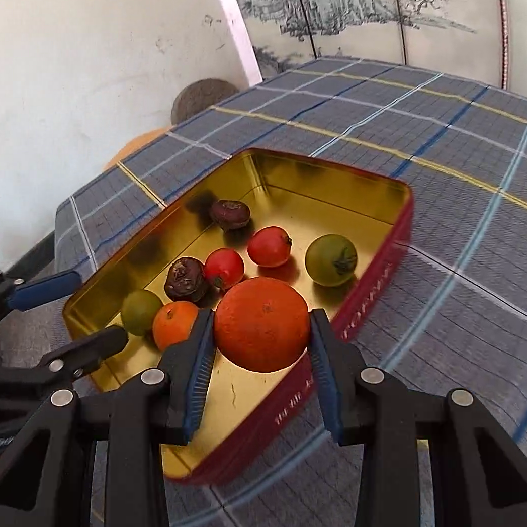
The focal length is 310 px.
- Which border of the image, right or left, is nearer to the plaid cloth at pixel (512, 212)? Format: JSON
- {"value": "right"}
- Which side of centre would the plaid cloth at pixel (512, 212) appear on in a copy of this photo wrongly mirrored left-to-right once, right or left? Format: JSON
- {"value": "left"}
